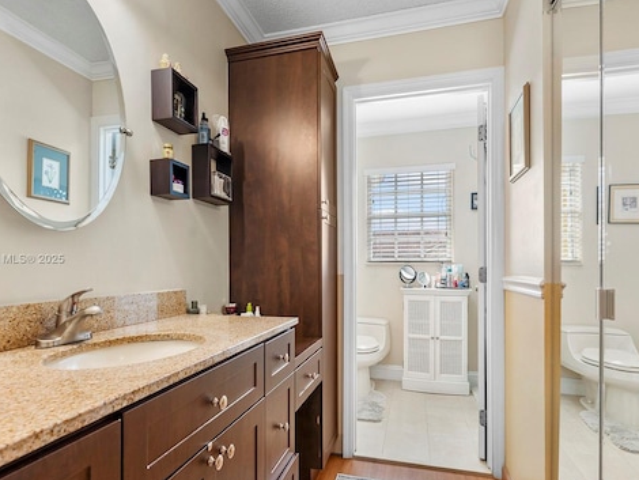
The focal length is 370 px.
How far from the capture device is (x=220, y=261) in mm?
1913

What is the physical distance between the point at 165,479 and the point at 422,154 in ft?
11.4

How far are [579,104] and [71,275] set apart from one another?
169cm

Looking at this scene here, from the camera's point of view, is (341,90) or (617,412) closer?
(617,412)

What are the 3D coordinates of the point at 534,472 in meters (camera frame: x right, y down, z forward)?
(0.86, 0.93, 1.43)

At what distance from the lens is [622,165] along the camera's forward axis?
0.99 metres

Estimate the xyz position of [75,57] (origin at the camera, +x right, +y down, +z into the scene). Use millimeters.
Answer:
(-752, -557, 1190)

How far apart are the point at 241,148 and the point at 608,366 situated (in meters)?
1.79

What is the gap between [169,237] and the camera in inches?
61.6

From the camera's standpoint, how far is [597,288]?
1.11 meters

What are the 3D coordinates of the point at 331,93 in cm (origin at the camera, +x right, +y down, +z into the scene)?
(7, -83, 217)

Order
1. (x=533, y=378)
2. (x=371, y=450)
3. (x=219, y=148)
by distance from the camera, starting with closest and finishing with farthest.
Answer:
1. (x=533, y=378)
2. (x=219, y=148)
3. (x=371, y=450)

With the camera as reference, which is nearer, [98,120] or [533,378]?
[98,120]

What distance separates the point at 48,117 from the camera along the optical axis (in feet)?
3.57

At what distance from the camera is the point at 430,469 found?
6.55 ft

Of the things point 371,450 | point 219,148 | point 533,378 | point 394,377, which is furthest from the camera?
point 394,377

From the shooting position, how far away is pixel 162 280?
1.51m

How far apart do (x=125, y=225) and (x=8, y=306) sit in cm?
46

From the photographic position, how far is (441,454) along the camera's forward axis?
2.15 metres

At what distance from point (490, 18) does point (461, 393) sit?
2.76 metres

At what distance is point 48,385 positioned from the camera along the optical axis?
643 mm

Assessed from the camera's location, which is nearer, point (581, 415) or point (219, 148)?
point (581, 415)

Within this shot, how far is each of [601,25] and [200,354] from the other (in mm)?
1441
